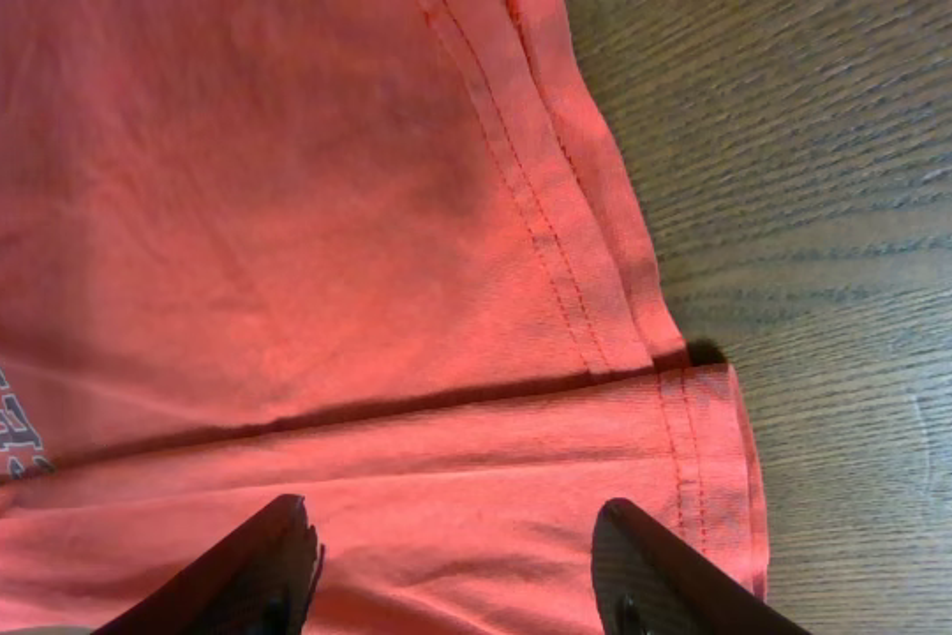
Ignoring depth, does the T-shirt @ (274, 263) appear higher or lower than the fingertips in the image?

higher

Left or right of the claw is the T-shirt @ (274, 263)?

left

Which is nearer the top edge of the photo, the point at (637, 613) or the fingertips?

the fingertips

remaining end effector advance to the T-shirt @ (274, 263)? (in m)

0.122 metres

